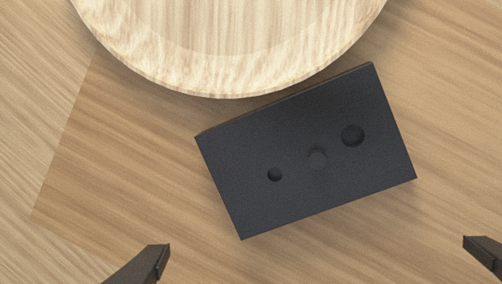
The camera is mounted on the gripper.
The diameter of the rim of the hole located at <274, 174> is 0.9 centimeters.
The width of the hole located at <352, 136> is 1.4 centimeters.
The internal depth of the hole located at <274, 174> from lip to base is 0.6 centimeters.
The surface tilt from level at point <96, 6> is 25 deg.
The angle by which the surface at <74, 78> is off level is 0 deg.
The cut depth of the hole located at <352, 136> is 0.6 centimeters.
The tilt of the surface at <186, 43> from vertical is 90 deg.
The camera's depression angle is 76 deg.
